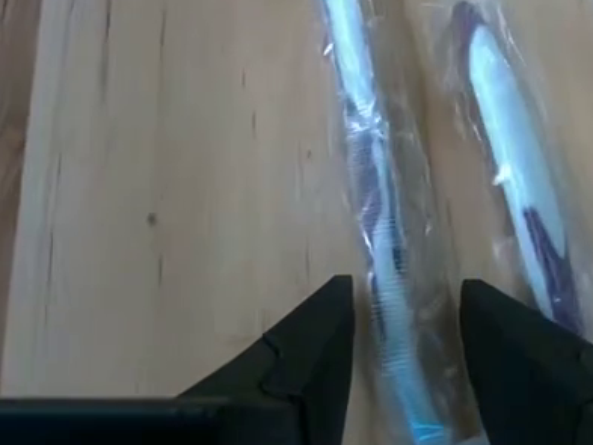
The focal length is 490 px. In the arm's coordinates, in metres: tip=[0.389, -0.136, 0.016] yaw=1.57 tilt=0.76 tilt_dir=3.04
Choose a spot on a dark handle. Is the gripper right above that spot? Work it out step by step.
Dark handle: at (518, 174)
Spot straight below the gripper: (407, 307)
Gap right in the picture ≈ 0.025 m
Gap up in the picture ≈ 0.028 m
Picture right, in the arm's axes = (cos(yaw), sin(yaw)) = (cos(1.57), sin(1.57)) = (0.001, 1.000)
Picture up, in the arm's axes = (-sin(yaw), cos(yaw)) = (-1.000, 0.001)
Move = gap right · picture right + gap up · picture up = 0.025 · (0.001, 1.000) + 0.028 · (-1.000, 0.001) = (-0.028, 0.025) m
Goal = tip + move = (0.389, -0.136) + (-0.028, 0.025) = (0.361, -0.111) m
Length of the move = √((-0.028)² + 0.025²) = 0.038 m
Lined up (within 0.02 m)? 0.038 ≥ 0.02, so no
